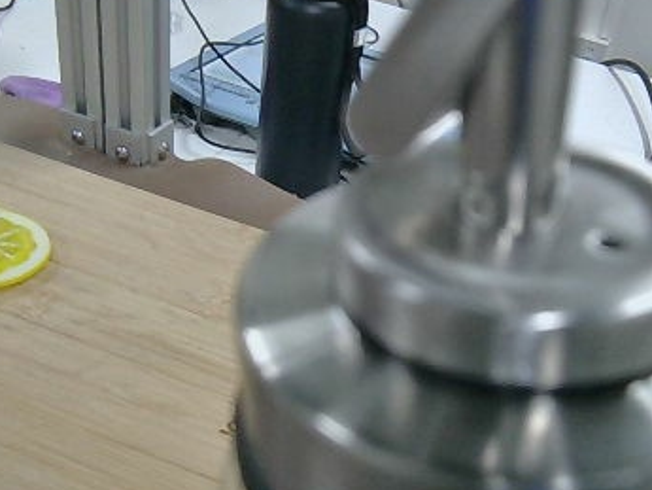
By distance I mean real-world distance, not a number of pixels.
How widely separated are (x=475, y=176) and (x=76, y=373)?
10.28 inches

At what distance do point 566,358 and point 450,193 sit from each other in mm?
48

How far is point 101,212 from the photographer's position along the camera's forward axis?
0.50 meters

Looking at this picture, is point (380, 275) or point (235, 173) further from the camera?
point (235, 173)

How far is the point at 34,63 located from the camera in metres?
0.93

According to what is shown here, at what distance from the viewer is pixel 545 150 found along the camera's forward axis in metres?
0.18

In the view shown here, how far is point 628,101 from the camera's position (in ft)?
3.38

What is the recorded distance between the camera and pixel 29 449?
355 millimetres

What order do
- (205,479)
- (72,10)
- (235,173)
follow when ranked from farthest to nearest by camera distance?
(235,173) > (72,10) > (205,479)

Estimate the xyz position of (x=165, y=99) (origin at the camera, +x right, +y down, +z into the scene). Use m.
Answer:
(-0.100, -0.091, 0.562)

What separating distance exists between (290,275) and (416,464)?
0.07m

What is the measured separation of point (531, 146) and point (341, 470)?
0.08 metres

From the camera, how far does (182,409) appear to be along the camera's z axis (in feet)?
1.25

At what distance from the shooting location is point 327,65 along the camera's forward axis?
66.4cm

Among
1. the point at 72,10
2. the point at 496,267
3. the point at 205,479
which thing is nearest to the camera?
the point at 496,267

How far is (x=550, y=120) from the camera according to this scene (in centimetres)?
17.5

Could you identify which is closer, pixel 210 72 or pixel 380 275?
pixel 380 275

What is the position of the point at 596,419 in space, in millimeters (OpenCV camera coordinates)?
(57, 36, 178)

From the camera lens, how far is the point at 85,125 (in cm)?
56.8

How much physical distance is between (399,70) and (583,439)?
8.3 cm

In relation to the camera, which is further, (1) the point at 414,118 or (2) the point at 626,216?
(2) the point at 626,216

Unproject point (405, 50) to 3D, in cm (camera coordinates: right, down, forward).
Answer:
(1.5, -3.7, 16.8)
